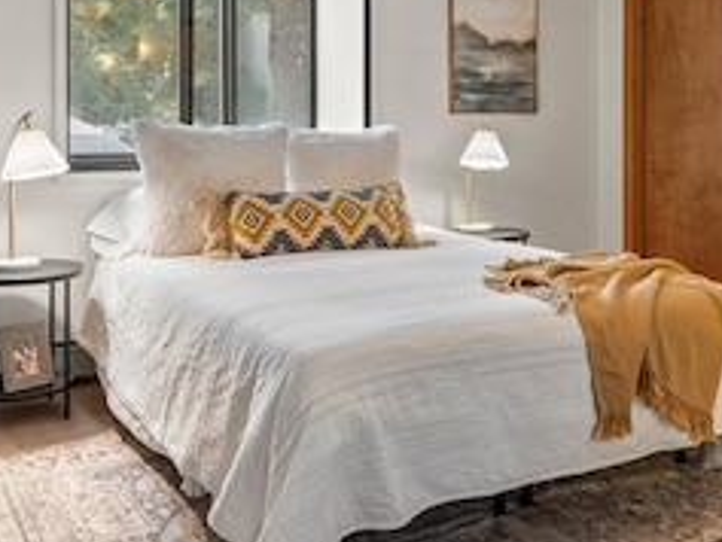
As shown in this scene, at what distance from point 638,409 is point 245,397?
1118mm

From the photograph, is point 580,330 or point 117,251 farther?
point 117,251

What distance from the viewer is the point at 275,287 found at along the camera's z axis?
275 cm

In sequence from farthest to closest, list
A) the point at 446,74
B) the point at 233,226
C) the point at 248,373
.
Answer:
the point at 446,74 → the point at 233,226 → the point at 248,373

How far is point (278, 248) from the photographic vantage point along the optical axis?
10.9 ft

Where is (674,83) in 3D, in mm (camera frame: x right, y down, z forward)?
(1828, -1105, 4955)

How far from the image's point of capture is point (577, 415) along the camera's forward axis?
2.46 metres

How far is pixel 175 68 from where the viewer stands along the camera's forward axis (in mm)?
4052

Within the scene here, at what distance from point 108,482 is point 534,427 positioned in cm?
138

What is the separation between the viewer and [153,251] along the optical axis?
11.1ft

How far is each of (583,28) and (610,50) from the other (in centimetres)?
22

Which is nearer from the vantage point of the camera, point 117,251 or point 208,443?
point 208,443

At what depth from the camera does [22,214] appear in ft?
12.2

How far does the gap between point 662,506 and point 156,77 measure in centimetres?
277

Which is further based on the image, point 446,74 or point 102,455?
point 446,74

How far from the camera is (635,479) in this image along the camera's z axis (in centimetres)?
293

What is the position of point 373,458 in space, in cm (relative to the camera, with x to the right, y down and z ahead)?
(3, 42, 215)

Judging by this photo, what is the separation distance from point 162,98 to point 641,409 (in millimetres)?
2572

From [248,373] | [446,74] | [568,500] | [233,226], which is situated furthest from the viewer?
[446,74]

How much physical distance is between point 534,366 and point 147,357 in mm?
1270

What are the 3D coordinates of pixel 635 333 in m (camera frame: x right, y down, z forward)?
(0.77, 0.16, 2.53)

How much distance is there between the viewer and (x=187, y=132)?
348cm

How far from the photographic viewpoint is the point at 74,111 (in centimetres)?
386
